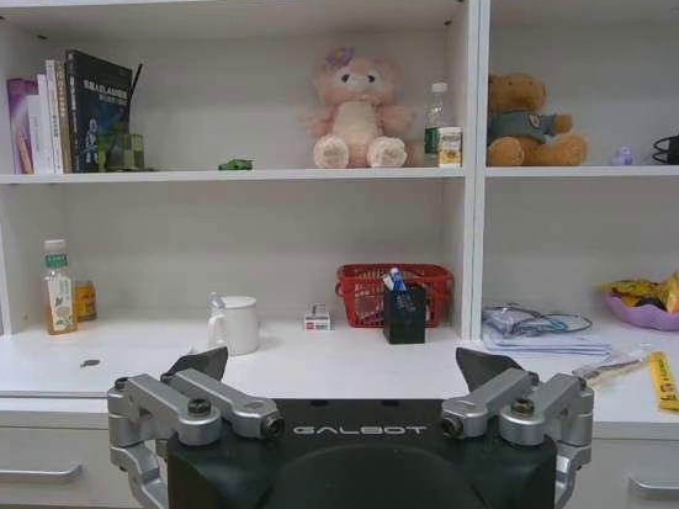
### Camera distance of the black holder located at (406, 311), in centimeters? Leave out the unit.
95.2

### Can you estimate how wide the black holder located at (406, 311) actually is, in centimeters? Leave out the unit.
8.0

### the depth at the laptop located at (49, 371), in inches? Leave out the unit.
31.9

